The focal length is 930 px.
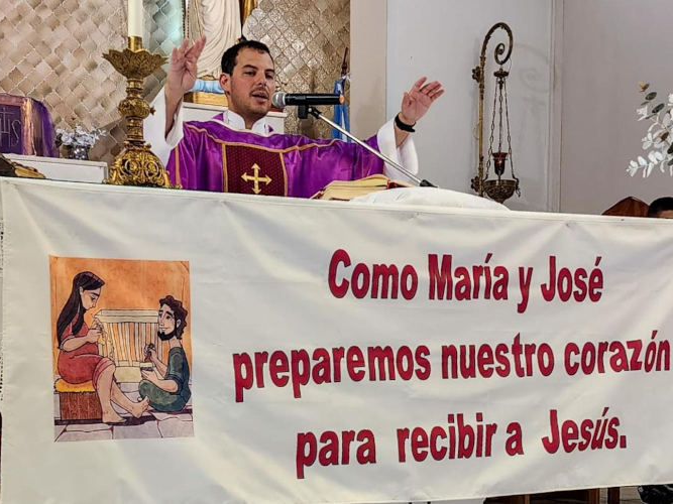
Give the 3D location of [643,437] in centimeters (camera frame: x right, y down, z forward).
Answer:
(91, 55, 276)

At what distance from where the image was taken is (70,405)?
6.67 ft

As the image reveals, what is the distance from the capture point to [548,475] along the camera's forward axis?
261cm

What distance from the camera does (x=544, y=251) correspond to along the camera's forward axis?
2.64 m

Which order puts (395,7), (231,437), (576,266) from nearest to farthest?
1. (231,437)
2. (576,266)
3. (395,7)

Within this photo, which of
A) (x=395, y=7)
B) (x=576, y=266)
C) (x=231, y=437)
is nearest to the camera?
(x=231, y=437)

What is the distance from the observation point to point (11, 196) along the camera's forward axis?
2.00m

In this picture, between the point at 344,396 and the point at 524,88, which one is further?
the point at 524,88

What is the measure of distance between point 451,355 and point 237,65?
176 cm

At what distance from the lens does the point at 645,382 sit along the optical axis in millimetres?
2781

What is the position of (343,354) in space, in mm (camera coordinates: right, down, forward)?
(18, 260, 2350)

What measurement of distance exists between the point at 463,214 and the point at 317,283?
47cm

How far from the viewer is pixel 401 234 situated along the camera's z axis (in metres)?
2.43

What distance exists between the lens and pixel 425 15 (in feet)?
17.9

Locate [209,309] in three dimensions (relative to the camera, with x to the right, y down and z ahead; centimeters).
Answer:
(-30, 14, 219)

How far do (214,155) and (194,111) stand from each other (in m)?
2.25

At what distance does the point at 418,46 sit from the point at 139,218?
360cm

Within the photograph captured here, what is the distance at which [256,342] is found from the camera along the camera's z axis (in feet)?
7.37

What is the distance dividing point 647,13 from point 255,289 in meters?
3.88

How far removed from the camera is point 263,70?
12.2 ft

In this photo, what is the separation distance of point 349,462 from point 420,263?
0.55 metres

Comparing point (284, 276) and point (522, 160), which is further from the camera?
point (522, 160)

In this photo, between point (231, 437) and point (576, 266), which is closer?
point (231, 437)
